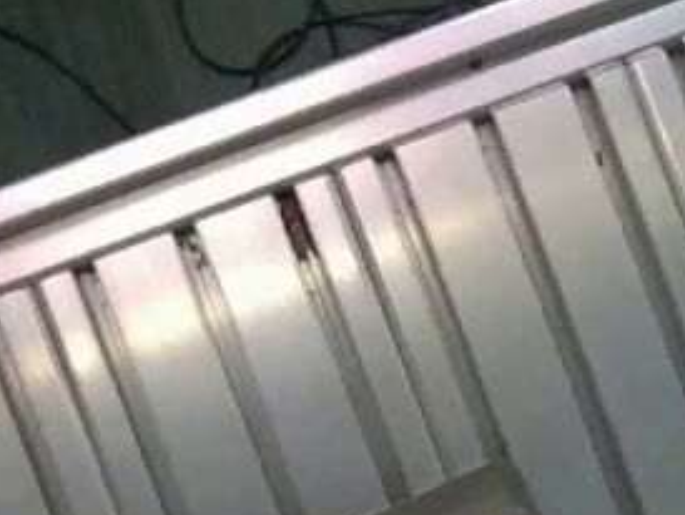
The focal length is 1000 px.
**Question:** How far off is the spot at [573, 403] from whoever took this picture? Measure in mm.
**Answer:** 374 millimeters.

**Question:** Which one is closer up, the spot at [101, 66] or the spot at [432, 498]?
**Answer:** The spot at [432, 498].

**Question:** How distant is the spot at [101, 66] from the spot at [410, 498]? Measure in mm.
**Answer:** 994 millimeters.

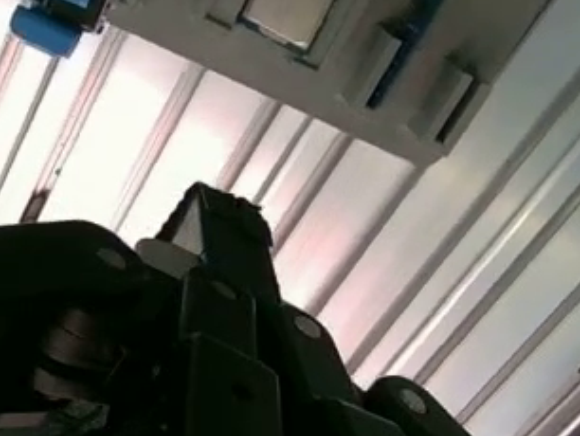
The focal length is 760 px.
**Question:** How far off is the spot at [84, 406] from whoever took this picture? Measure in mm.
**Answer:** 105 millimeters.

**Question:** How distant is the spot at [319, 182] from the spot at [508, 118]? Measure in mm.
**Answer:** 94 millimeters.

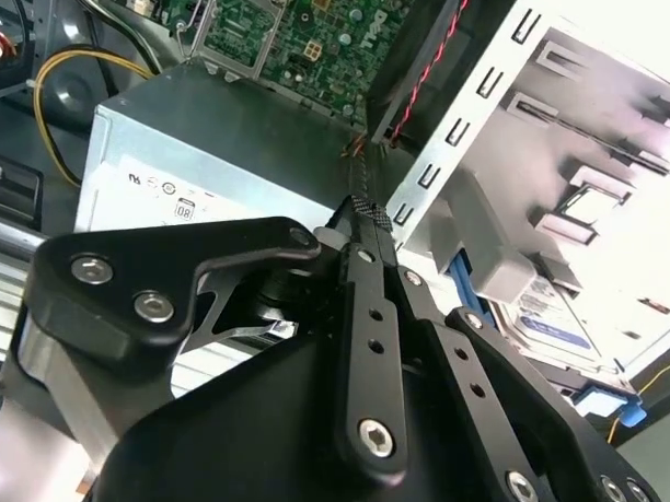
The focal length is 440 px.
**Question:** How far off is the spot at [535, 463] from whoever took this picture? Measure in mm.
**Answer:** 92 millimeters.

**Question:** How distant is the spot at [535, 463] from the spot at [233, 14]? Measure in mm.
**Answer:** 312 millimeters.

